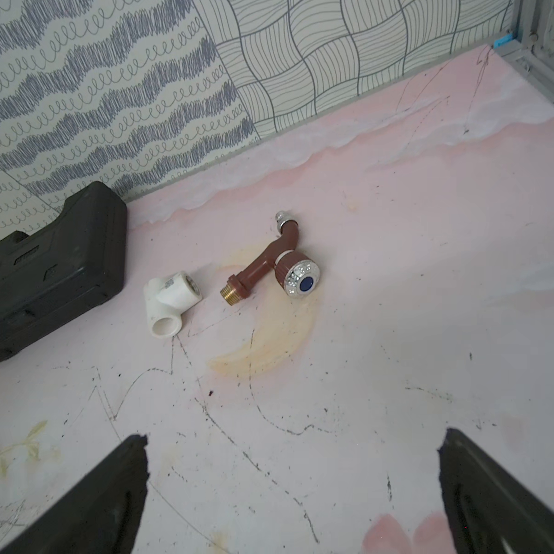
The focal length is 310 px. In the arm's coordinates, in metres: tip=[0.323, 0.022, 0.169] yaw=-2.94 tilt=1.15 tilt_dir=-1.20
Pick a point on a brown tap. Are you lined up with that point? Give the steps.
Brown tap: pixel (295, 268)
Going straight down, the gripper lands at: (372, 491)
Gap right in the picture ≈ -0.039 m
Gap up in the picture ≈ 0.156 m
Picture right, in the arm's axes = (cos(yaw), sin(yaw)) = (cos(-2.94), sin(-2.94)) = (-0.980, -0.200)
Picture up, in the arm's axes = (-sin(yaw), cos(yaw)) = (0.200, -0.980)
Move = gap right × picture right + gap up × picture up = -0.039 × (-0.980, -0.200) + 0.156 × (0.200, -0.980) = (0.069, -0.145) m
Goal = tip + move = (0.323, 0.022) + (0.069, -0.145) = (0.392, -0.123) m
Length of the move = √(0.069² + (-0.145)²) = 0.161 m
Lined up (within 0.02 m)? 0.161 ≥ 0.02, so no
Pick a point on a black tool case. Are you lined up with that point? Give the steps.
Black tool case: pixel (52, 273)
Going straight down, the gripper lands at: (372, 491)
Gap right in the picture ≈ -0.348 m
Gap up in the picture ≈ 0.211 m
Picture right, in the arm's axes = (cos(yaw), sin(yaw)) = (cos(-2.94), sin(-2.94)) = (-0.980, -0.200)
Picture up, in the arm's axes = (-sin(yaw), cos(yaw)) = (0.200, -0.980)
Move = gap right × picture right + gap up × picture up = -0.348 × (-0.980, -0.200) + 0.211 × (0.200, -0.980) = (0.383, -0.137) m
Goal = tip + move = (0.323, 0.022) + (0.383, -0.137) = (0.706, -0.115) m
Length of the move = √(0.383² + (-0.137)²) = 0.407 m
Lined up (within 0.02 m)? 0.407 ≥ 0.02, so no
